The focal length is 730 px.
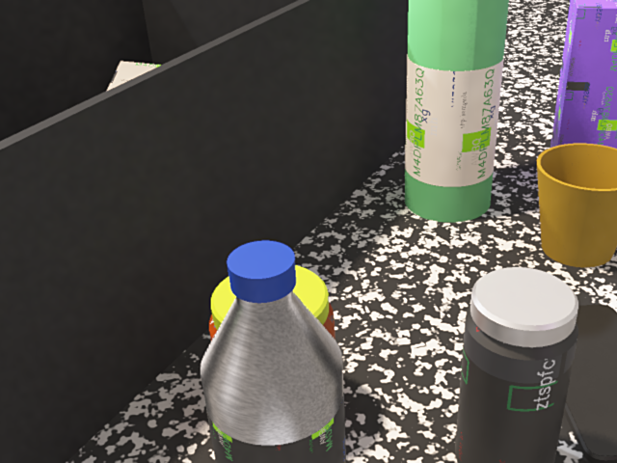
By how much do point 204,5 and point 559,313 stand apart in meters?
0.70

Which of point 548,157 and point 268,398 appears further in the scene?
point 548,157

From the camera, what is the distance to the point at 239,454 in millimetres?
344

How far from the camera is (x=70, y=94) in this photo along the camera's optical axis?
3.014 ft

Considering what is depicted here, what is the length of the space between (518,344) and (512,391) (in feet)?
0.10

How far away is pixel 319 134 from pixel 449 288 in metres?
0.19

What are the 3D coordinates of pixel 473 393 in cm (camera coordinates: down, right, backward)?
(9.2, 9.5, -41.5)

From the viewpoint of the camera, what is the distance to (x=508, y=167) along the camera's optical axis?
811 millimetres

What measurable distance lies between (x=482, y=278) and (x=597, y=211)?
9.42 inches

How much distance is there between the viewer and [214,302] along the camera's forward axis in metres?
0.46

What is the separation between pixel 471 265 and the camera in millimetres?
654

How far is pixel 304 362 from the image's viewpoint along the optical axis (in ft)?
1.08

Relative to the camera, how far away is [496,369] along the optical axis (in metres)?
0.39

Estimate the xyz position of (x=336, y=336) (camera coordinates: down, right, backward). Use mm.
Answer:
(84, 23, -581)

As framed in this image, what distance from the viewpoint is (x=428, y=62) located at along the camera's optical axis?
0.64 metres

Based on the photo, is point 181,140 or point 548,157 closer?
point 181,140

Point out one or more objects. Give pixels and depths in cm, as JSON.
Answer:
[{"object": "bottle", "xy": [272, 368], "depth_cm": 32.4}, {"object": "box", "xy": [603, 71], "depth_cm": 68.7}, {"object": "jar", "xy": [515, 367], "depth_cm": 38.6}]
